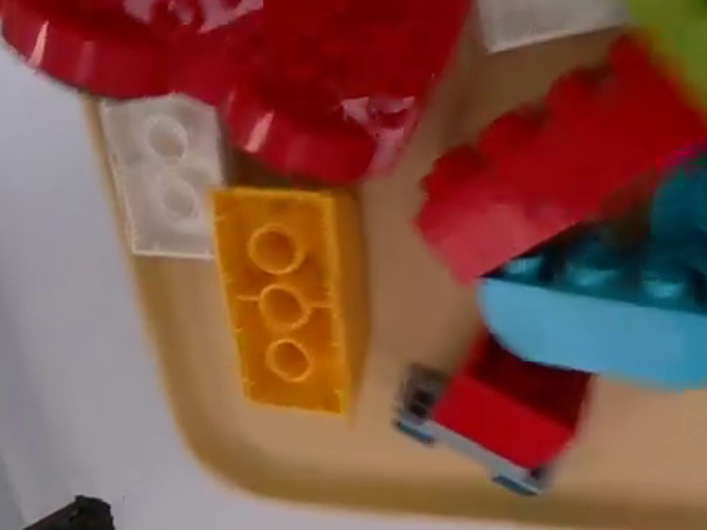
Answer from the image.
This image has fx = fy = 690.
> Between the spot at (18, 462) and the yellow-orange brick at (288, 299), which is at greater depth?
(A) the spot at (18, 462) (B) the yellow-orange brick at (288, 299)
(A) the spot at (18, 462)
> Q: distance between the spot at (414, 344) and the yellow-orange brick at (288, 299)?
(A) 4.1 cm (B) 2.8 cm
(A) 4.1 cm
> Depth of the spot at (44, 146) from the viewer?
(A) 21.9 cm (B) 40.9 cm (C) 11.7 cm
(A) 21.9 cm
